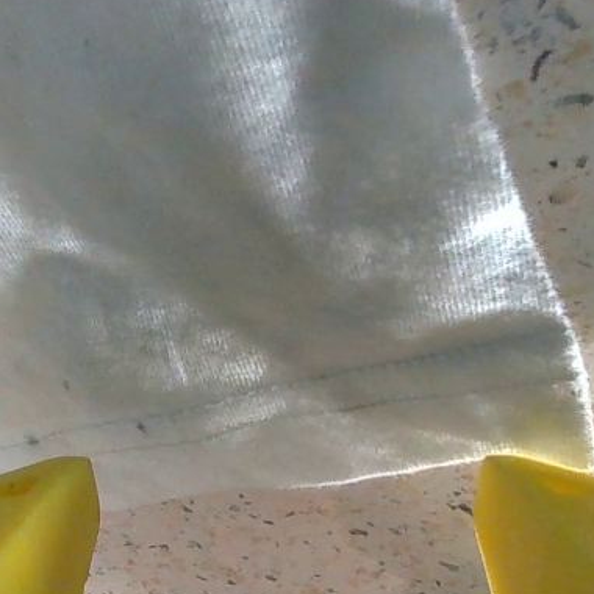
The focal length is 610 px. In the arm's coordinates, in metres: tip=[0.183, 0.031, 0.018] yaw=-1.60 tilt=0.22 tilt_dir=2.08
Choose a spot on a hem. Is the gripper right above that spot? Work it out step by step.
Hem: pixel (289, 402)
Going straight down, the gripper lands at: (295, 436)
Offset right in the image: about 0.000 m
Offset up in the image: about 0.008 m
Image right, in the arm's axes = (cos(yaw), sin(yaw)) = (cos(-1.60), sin(-1.60)) = (-0.029, -1.000)
Image up, in the arm's axes = (-sin(yaw), cos(yaw)) = (1.000, -0.029)
Move = offset right * image right + offset up * image up = 0.000 * (-0.029, -1.000) + 0.008 * (1.000, -0.029) = (0.008, 0.000) m
Target = tip + move = (0.183, 0.031) + (0.008, 0.000) = (0.191, 0.031) m
Distance to move = sqrt(0.008^2 + 0.000^2) = 0.008 m
Lined up (within 0.02 m)? 0.008 < 0.02, so yes
